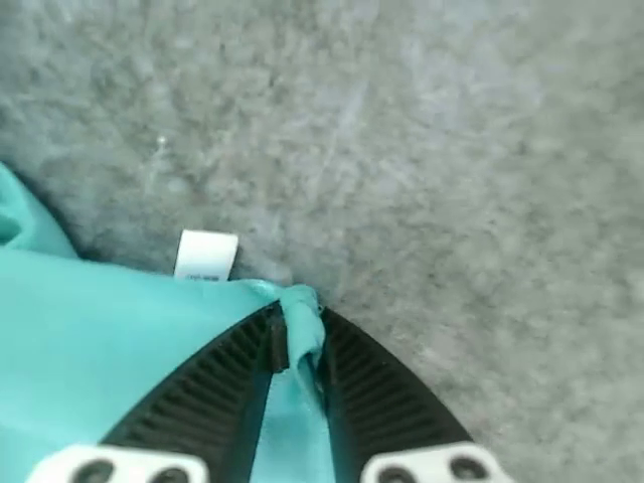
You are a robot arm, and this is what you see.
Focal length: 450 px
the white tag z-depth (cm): 12
